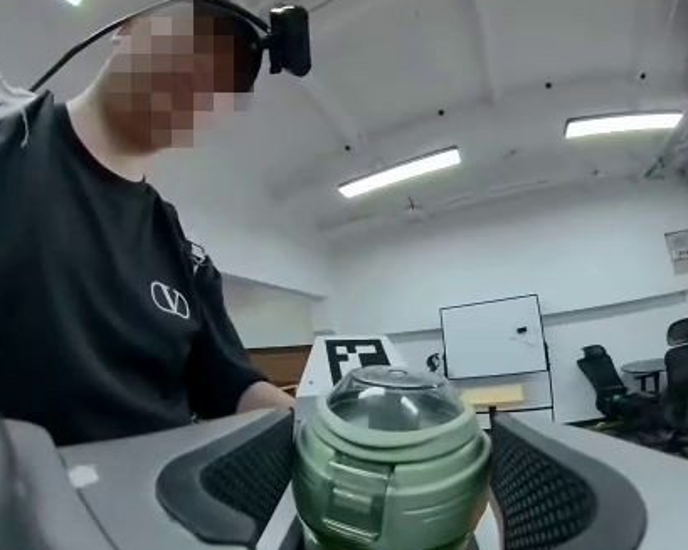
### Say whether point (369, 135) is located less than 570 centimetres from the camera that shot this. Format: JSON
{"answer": true}

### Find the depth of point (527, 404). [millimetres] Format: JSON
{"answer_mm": 2353}

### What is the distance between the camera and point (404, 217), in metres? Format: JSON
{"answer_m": 3.727}

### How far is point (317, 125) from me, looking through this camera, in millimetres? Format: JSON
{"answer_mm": 2537}

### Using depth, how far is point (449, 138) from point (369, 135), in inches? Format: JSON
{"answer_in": 35.4}

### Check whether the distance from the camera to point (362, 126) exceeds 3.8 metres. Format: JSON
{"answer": false}

